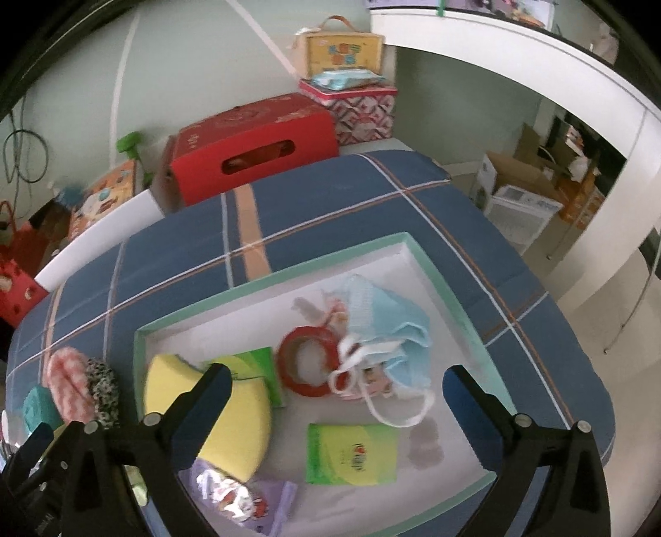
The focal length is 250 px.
* **the shallow box near (448, 305) z-depth:** 21 cm
* **the yellow sponge near (231, 417) depth from viewpoint:** 13 cm
* **farther from camera (the green tissue pack near (351, 455) vs pixel (469, 165)):** pixel (469, 165)
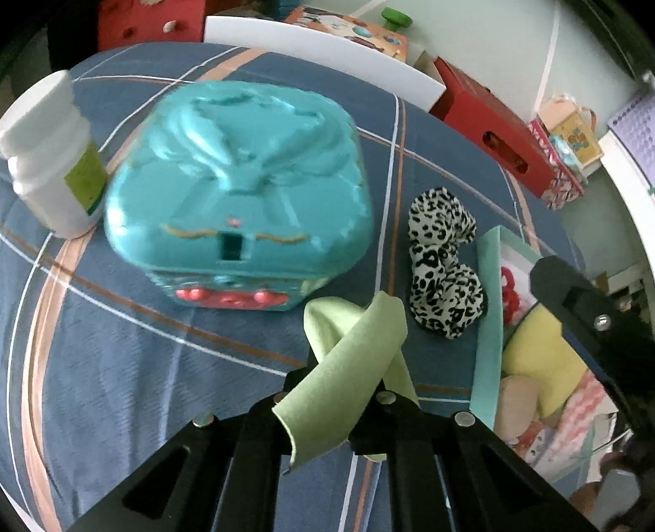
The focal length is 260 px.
* **the leopard-print scrunchie near (444, 262) z-depth:** 15 cm
* **the teal plastic case near (242, 195) depth from viewpoint:** 6 cm
* **farther from camera (pixel (450, 364) vs pixel (218, 110)):** pixel (450, 364)
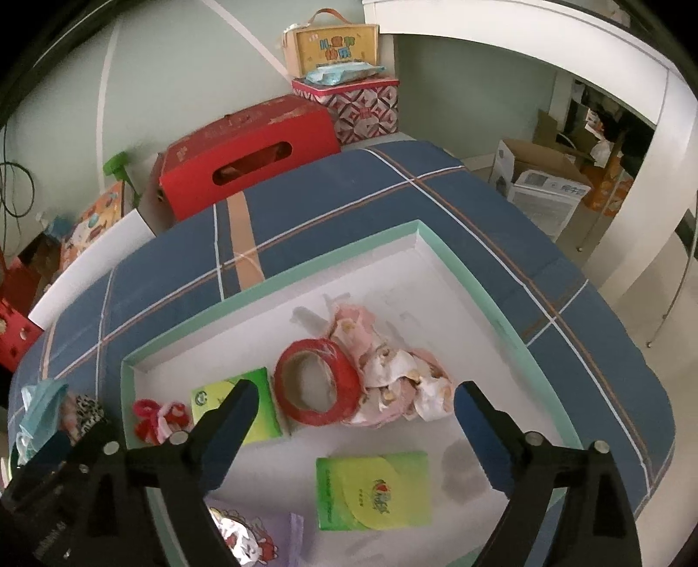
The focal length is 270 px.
* **the green tissue pack near (266, 412) z-depth:** 15 cm
* **the crumpled pink printed cloth near (393, 371) depth from viewpoint:** 15 cm
* **farther from camera (pixel (378, 301) vs pixel (308, 99)):** pixel (308, 99)
